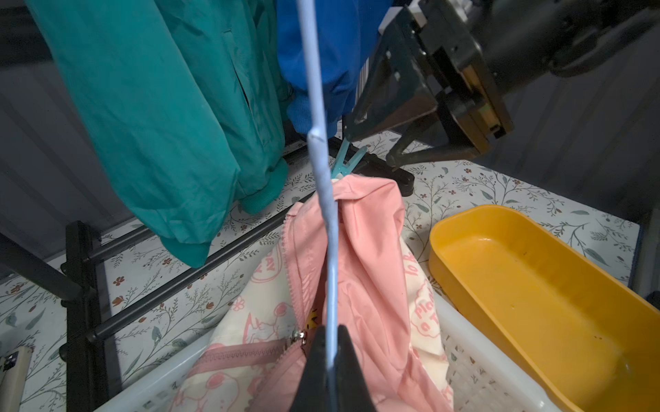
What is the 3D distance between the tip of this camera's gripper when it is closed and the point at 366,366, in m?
0.076

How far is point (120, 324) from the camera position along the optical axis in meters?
0.308

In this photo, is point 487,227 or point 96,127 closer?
point 96,127

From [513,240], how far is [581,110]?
298 millimetres

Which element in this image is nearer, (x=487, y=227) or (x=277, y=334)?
(x=277, y=334)

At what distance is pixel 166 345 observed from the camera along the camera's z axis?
313 mm

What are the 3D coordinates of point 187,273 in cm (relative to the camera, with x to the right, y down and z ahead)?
(-21.5, 9.6, 35.0)

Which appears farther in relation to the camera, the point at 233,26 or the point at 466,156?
the point at 233,26

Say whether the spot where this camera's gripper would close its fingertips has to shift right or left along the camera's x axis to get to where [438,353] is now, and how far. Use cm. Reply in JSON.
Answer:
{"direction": "right", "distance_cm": 8.8}

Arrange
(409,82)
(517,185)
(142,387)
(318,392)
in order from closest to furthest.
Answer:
1. (318,392)
2. (409,82)
3. (142,387)
4. (517,185)

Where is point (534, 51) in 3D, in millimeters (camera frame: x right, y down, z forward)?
(115, -81, 130)

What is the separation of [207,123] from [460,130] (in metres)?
0.203

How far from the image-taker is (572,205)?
447 millimetres

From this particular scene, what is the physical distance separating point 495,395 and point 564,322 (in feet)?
0.698

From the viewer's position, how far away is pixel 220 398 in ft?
0.569

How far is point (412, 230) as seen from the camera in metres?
0.428

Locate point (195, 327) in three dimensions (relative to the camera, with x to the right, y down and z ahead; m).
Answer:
(-0.191, 0.162, 0.328)

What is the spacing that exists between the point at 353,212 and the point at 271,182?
0.199 metres

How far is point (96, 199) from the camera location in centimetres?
47.3

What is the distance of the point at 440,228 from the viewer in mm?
348

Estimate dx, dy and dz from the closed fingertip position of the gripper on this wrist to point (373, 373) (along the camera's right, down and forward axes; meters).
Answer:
(0.028, 0.051, 0.055)

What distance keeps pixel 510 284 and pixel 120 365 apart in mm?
547

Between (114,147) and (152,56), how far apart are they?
6.8 cm

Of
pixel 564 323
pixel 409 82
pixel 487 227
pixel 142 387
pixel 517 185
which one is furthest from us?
pixel 517 185

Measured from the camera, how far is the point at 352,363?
0.072 meters

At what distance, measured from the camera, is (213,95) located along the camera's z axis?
225 mm

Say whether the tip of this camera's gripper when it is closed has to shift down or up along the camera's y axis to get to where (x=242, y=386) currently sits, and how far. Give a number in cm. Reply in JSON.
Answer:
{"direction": "down", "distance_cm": 8.1}
